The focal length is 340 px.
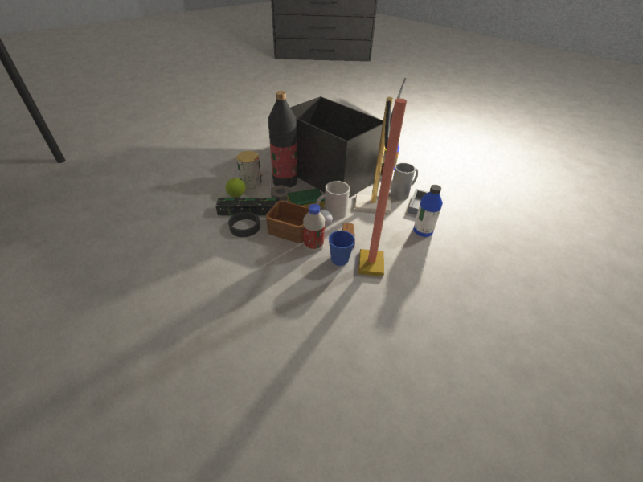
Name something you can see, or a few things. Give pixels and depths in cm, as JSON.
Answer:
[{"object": "can", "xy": [249, 169], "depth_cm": 113.9}, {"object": "mug", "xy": [403, 181], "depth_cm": 111.8}]

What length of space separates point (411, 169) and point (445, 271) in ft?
1.260

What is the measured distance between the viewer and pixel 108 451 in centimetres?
59.8

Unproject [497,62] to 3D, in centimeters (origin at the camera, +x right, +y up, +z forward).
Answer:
(123.7, 126.0, 242.2)

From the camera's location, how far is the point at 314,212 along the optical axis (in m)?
0.893

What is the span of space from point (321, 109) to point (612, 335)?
109.4 cm

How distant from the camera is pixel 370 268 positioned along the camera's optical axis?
913 millimetres

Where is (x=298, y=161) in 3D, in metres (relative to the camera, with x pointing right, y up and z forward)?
(-0.081, 0.278, 1.209)

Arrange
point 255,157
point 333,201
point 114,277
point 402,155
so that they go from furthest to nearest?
1. point 402,155
2. point 255,157
3. point 333,201
4. point 114,277

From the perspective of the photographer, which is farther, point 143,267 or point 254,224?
point 254,224

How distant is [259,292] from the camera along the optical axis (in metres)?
0.863

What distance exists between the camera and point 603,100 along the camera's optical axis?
1.921m

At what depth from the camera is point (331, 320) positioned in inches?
31.80

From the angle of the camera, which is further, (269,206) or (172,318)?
(269,206)

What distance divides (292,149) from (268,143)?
370mm

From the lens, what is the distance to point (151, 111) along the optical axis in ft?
5.414

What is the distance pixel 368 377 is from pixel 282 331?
0.703 ft

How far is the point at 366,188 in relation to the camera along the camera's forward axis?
1218 mm
